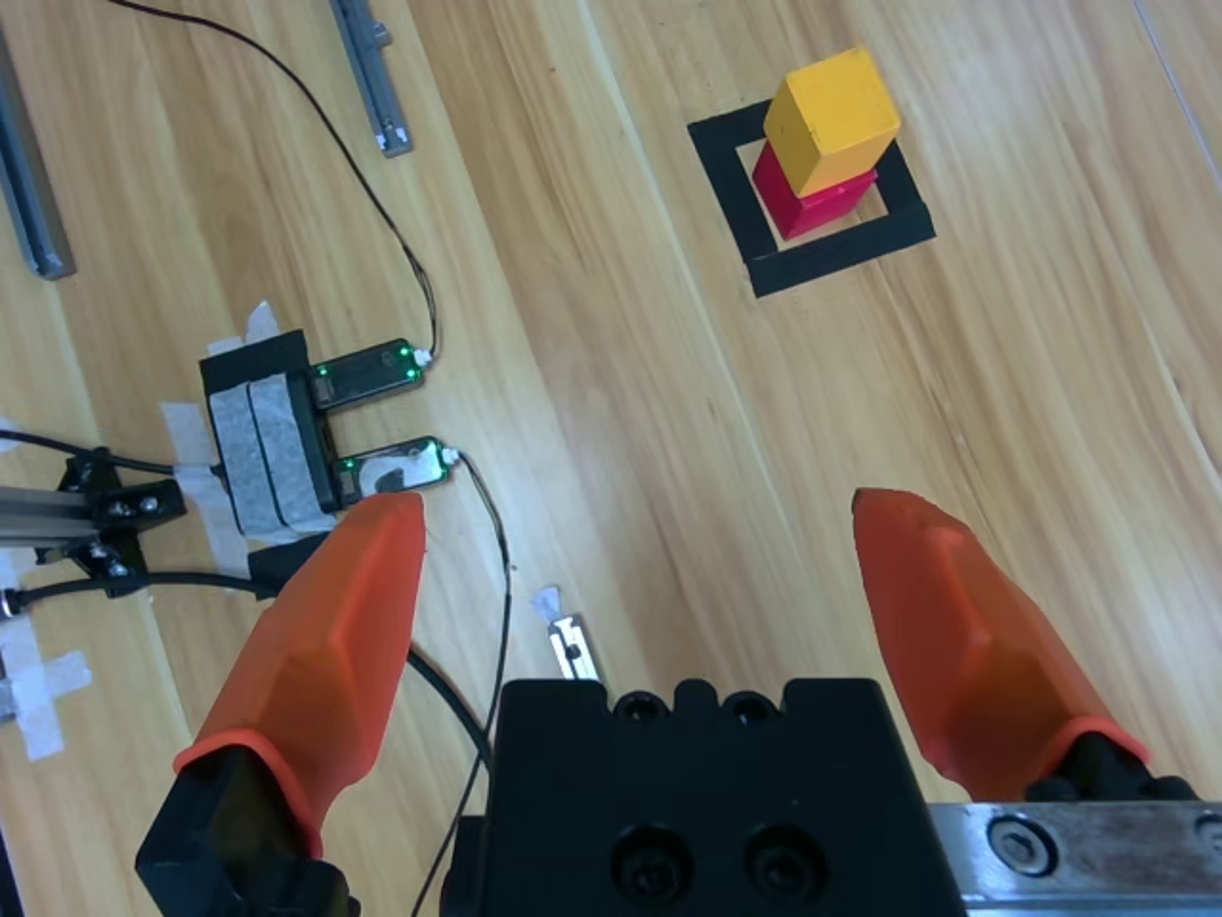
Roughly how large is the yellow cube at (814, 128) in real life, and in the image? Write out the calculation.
Actual span ≈ 5.2 cm
Opposite edges: (774, 147), (888, 94)
Span in pixels = √((888 - 774)² + (147 - 94)²) = 126 px
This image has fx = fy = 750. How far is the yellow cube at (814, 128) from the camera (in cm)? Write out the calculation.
Distance = focal length × actual span / span in pixels = 750 × 5.2 / 126 = 31.0 cm
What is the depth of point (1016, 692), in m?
0.098
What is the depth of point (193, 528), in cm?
37.8
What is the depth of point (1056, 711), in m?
0.092
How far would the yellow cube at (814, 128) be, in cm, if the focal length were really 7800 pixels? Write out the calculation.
Distance = focal length × actual span / span in pixels = 7800 × 5.2 / 126 = 321.9 cm
